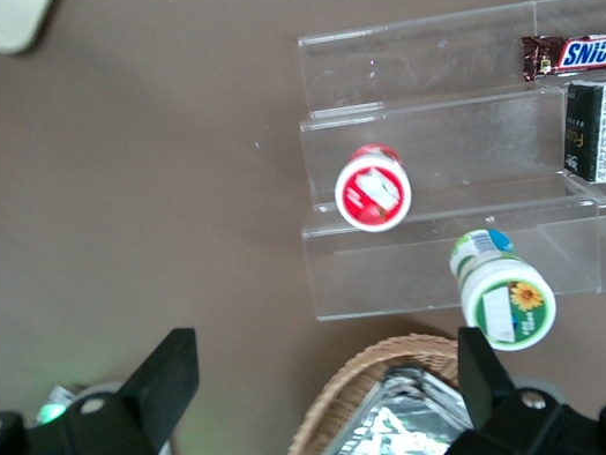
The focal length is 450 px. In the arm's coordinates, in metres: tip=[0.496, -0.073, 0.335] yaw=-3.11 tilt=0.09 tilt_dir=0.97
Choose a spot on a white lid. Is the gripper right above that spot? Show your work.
White lid: at (373, 188)
Going straight down, the gripper lands at: (357, 204)
Offset right in the picture ≈ 0.011 m
Offset up in the picture ≈ 0.012 m
Picture right, in the arm's axes = (cos(yaw), sin(yaw)) = (cos(-3.11), sin(-3.11)) = (-1.000, -0.032)
Picture up, in the arm's axes = (-sin(yaw), cos(yaw)) = (0.032, -1.000)
Move = offset right × picture right + offset up × picture up = 0.011 × (-1.000, -0.032) + 0.012 × (0.032, -1.000) = (-0.011, -0.012) m
Goal = tip + move = (0.496, -0.073) + (-0.011, -0.012) = (0.485, -0.085) m
Length of the move = √((-0.011)² + (-0.012)²) = 0.016 m
Lined up (within 0.02 m)? 0.016 < 0.02, so yes
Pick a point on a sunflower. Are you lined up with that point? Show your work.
Sunflower: at (528, 298)
Going straight down, the gripper lands at: (357, 204)
Offset right in the picture ≈ 0.105 m
Offset up in the picture ≈ -0.044 m
Picture right, in the arm's axes = (cos(yaw), sin(yaw)) = (cos(-3.11), sin(-3.11)) = (-1.000, -0.032)
Picture up, in the arm's axes = (-sin(yaw), cos(yaw)) = (0.032, -1.000)
Move = offset right × picture right + offset up × picture up = 0.105 × (-1.000, -0.032) + (-0.044) × (0.032, -1.000) = (-0.106, 0.041) m
Goal = tip + move = (0.496, -0.073) + (-0.106, 0.041) = (0.390, -0.032) m
Length of the move = √((-0.106)² + 0.041²) = 0.114 m
Lined up (within 0.02 m)? 0.114 ≥ 0.02, so no
